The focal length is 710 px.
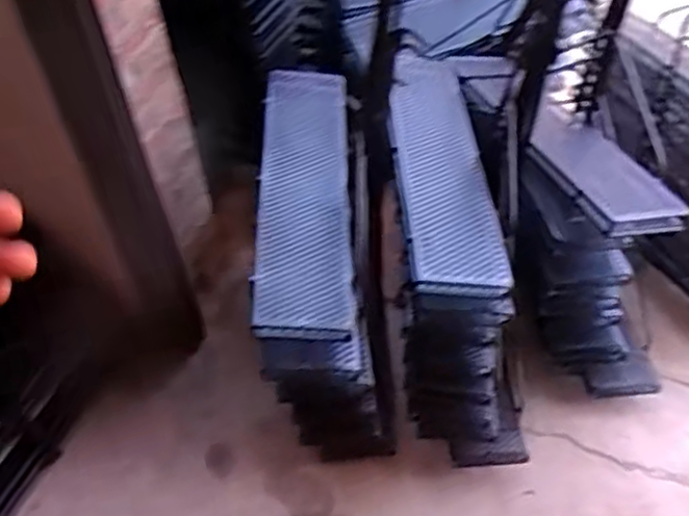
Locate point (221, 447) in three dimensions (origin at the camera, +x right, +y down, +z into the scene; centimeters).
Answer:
(-24.6, 37.8, 142.0)

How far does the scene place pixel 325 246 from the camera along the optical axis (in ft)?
3.694

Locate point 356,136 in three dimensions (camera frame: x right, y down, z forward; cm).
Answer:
(1.9, -19.6, 115.3)

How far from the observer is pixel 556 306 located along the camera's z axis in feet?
4.313

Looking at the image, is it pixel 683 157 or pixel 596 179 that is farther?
pixel 683 157

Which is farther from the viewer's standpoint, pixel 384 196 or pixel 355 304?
pixel 384 196

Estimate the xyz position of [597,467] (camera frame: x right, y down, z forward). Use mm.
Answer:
(492, 407, 1385)

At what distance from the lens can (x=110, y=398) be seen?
4.643ft

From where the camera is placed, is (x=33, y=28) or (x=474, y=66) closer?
(x=33, y=28)

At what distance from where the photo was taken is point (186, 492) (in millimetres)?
1377

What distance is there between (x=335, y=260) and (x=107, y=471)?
0.669 meters

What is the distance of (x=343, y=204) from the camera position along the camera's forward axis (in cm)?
117.6

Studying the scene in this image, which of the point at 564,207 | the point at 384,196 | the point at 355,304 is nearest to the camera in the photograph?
the point at 355,304

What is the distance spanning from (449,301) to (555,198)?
0.909 ft

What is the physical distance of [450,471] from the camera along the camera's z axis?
137.5cm

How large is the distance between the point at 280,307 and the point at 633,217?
0.551 metres

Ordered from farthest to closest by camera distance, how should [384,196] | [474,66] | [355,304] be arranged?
[474,66], [384,196], [355,304]

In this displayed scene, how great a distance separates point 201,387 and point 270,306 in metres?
0.514

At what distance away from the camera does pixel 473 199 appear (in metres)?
1.284

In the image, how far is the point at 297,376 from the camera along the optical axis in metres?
1.092

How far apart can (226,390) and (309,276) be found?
0.495m

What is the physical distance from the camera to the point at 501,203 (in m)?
1.264

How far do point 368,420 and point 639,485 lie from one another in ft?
1.829
